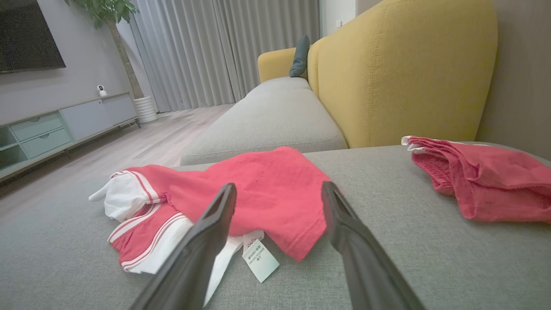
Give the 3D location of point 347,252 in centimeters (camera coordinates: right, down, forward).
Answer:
(2.6, 2.9, 7.6)

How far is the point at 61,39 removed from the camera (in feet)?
7.378

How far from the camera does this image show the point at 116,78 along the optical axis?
117.79 inches

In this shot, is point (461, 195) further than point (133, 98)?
No

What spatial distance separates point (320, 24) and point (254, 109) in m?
2.915

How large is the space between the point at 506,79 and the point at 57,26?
3732mm

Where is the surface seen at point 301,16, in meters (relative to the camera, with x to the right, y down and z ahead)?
(0.389, -2.331, 3.117)

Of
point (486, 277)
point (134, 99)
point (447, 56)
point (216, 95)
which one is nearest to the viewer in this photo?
point (486, 277)

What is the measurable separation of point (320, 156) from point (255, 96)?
119.1 centimetres

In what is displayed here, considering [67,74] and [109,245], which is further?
[67,74]

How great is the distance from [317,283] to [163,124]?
326.8 centimetres

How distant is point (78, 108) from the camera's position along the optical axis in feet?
6.802

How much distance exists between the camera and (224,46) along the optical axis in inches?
133.39

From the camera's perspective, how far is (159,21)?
328.0 centimetres

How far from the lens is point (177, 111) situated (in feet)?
12.827

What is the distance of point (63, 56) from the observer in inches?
89.42

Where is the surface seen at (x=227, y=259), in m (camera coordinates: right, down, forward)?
(-0.050, 0.090, 0.219)

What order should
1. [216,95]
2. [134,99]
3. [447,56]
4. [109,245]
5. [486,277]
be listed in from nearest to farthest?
[486,277]
[109,245]
[447,56]
[134,99]
[216,95]

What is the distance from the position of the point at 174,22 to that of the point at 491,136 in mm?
4170

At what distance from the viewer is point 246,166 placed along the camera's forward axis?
1.138 ft

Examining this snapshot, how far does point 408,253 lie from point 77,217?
0.492 meters

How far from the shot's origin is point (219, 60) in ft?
11.427

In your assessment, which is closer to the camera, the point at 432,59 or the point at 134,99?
the point at 432,59
